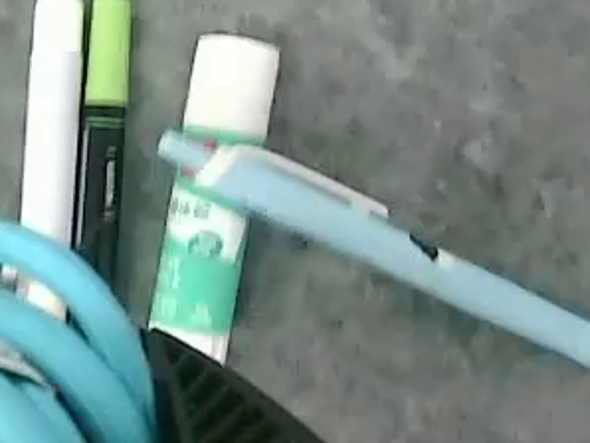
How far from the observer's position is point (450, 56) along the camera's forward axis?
0.236 m

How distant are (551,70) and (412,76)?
38mm

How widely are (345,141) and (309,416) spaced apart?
0.071 m

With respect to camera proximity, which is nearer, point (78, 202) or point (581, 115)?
point (78, 202)

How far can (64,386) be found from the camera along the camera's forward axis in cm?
11.0

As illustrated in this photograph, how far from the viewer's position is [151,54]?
21.7 cm

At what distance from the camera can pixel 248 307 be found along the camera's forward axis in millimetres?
226

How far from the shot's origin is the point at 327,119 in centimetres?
22.9

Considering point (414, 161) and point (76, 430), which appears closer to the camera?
point (76, 430)

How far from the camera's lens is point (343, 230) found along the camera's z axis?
0.208m

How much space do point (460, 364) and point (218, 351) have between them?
0.069 m

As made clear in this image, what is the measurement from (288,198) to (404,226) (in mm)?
46

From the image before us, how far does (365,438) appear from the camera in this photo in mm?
237

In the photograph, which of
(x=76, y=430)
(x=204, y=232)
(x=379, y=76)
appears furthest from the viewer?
(x=379, y=76)

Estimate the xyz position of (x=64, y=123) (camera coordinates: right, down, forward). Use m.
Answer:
(-0.054, -0.023, 0.206)

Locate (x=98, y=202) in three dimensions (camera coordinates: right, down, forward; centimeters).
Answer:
(-4.7, -0.4, 20.9)

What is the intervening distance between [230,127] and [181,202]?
0.021 m

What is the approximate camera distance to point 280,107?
0.226 m

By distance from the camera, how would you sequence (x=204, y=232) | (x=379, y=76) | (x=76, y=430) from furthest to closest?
(x=379, y=76) > (x=204, y=232) > (x=76, y=430)

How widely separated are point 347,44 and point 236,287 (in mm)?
69

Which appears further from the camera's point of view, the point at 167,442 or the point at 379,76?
the point at 379,76

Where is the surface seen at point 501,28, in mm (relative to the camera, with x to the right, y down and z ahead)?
(53, -50, 239)

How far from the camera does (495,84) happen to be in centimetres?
23.9
